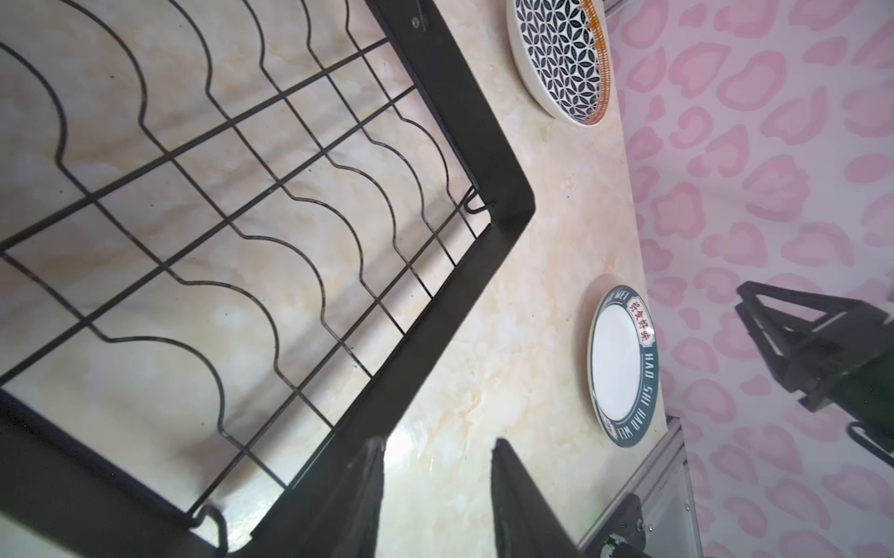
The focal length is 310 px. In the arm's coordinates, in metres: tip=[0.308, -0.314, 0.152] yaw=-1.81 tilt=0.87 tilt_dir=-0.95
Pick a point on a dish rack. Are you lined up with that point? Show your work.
Dish rack: at (451, 264)
Spot straight below the gripper: (311, 389)
Gap right in the picture ≈ 0.114 m
Gap up in the picture ≈ 0.088 m
Picture right, in the arm's axes = (cos(yaw), sin(yaw)) = (cos(-1.81), sin(-1.81)) = (-0.237, -0.972)
Picture up, in the arm's axes = (-sin(yaw), cos(yaw)) = (0.972, -0.237)
Move = gap right × picture right + gap up × picture up = 0.114 × (-0.237, -0.972) + 0.088 × (0.972, -0.237) = (0.059, -0.132) m
Target = tip + move = (0.308, -0.314) + (0.059, -0.132) = (0.367, -0.446) m
Distance to move = √(0.059² + (-0.132)²) = 0.145 m
Lined up (within 0.02 m)? 0.145 ≥ 0.02, so no
